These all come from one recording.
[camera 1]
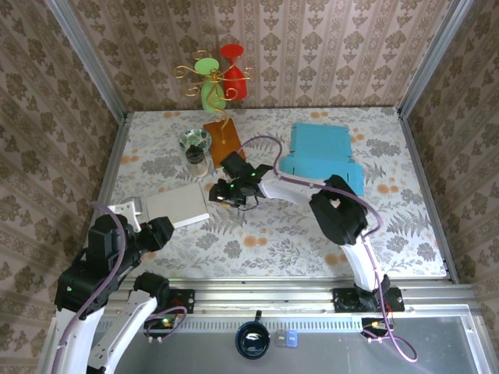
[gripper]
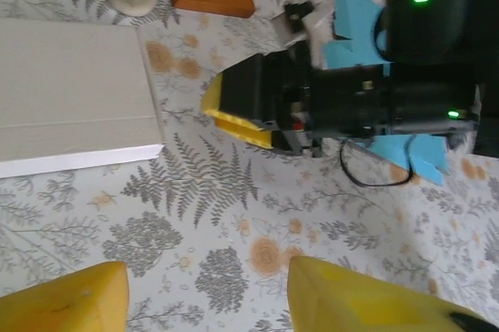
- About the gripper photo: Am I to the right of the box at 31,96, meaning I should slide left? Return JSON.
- {"result": true}
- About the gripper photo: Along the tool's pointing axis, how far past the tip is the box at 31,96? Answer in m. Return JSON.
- {"result_m": 0.218}
